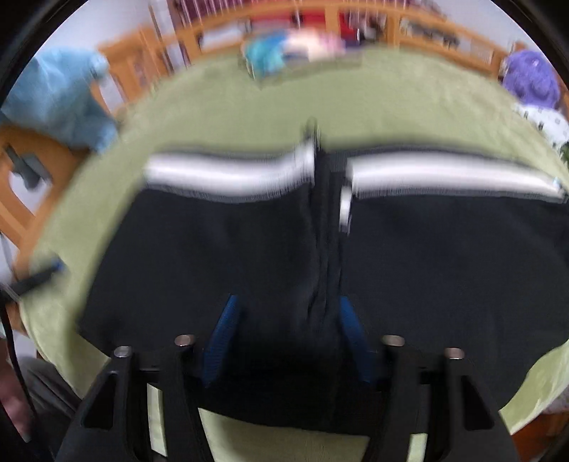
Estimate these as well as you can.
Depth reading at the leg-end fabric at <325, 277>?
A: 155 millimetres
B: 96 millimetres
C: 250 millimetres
A
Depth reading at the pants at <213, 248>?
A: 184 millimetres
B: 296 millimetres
A
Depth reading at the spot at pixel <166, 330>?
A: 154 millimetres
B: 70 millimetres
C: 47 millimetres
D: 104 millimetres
A
